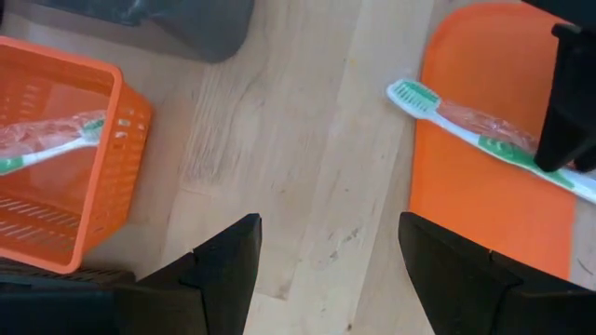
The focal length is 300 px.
Input: What's the camera's distance to the point at [164, 123]? No need to be exact.
Output: Looks like 21 centimetres.
Input: What's the camera's distance to the wrapped toothbrush located at [47, 144]? No need to be exact.
Output: Looks like 18 centimetres.
Input: What's the camera's distance to the point at [358, 287]? No need to be exact.
Output: Looks like 20 centimetres.
Input: What's the camera's distance to the point at [221, 249]? No need to be exact.
Output: Looks like 8 centimetres.
Input: What's the camera's distance to the point at [58, 28]? No need to be exact.
Output: Looks like 21 centimetres.
Input: What's the camera's distance to the point at [318, 48]? No need to be exact.
Output: Looks like 20 centimetres.
